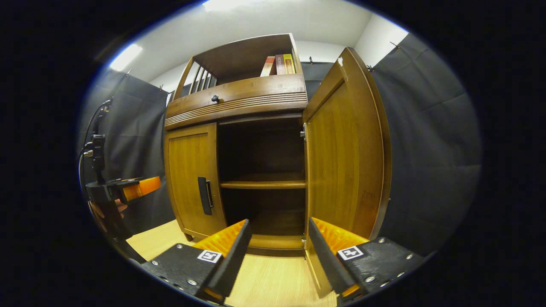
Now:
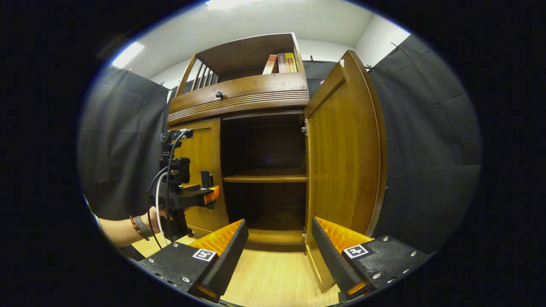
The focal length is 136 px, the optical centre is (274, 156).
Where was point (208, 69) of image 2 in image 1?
[206, 72]
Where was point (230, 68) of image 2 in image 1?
[228, 71]
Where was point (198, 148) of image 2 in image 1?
[195, 154]
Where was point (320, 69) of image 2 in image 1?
[320, 71]
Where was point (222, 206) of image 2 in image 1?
[219, 212]
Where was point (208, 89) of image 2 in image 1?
[205, 92]
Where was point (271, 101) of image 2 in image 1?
[269, 104]
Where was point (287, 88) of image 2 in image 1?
[284, 90]
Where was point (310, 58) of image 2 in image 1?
[309, 59]
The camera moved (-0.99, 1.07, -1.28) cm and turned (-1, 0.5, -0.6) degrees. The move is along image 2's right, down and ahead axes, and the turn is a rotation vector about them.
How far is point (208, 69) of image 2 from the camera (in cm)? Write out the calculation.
Match in image 1: (206, 72)
Lens distortion: too large to triangulate
Depth by eye ≈ 68.3 cm
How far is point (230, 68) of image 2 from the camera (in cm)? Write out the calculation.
Match in image 1: (228, 71)
Lens distortion: too large to triangulate
Depth by eye ≈ 73.0 cm
